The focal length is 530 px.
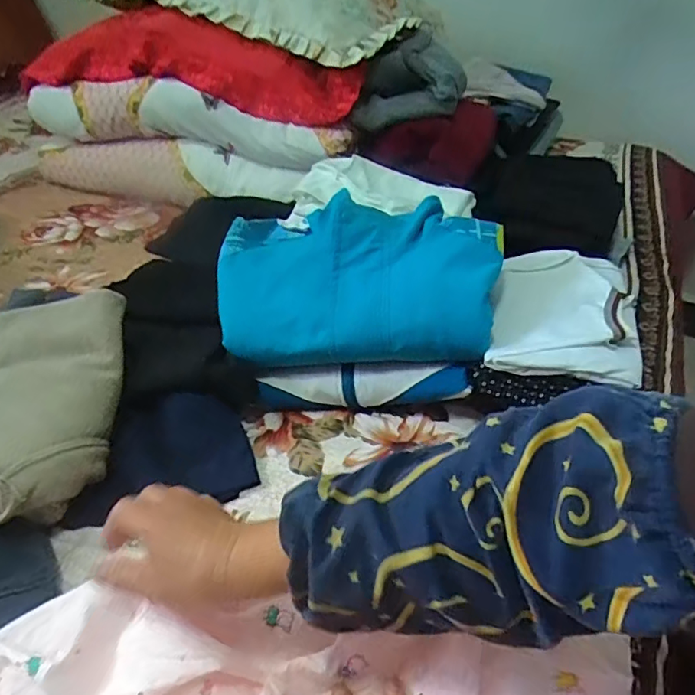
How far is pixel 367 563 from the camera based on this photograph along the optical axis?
0.291 metres

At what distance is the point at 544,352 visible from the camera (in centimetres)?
50.9

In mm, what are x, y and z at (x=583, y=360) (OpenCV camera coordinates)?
(218, 12, 491)

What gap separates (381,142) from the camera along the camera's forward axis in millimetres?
946

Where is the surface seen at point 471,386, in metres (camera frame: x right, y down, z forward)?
(0.128, 0.040, 0.549)

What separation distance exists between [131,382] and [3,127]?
47.26 inches

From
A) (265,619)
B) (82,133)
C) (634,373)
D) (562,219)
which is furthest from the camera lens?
(82,133)

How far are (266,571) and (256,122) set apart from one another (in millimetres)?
770

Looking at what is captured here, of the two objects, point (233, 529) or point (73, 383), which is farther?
point (73, 383)

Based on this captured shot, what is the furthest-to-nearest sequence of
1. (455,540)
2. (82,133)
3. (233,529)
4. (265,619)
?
(82,133), (265,619), (233,529), (455,540)

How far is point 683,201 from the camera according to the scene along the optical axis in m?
1.193

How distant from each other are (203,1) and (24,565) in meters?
0.870

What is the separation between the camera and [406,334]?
56.4cm

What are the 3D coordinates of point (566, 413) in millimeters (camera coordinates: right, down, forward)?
(112, 34, 271)

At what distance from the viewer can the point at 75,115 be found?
3.376ft

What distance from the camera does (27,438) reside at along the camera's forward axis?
50.4 cm

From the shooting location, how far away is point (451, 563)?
0.279 metres

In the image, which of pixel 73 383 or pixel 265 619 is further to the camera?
pixel 73 383

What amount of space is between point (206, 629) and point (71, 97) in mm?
1024

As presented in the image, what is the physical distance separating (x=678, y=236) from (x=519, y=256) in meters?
0.861

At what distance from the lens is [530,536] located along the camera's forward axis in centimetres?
26.8

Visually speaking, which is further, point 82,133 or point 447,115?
point 82,133

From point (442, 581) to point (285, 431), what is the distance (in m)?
0.327
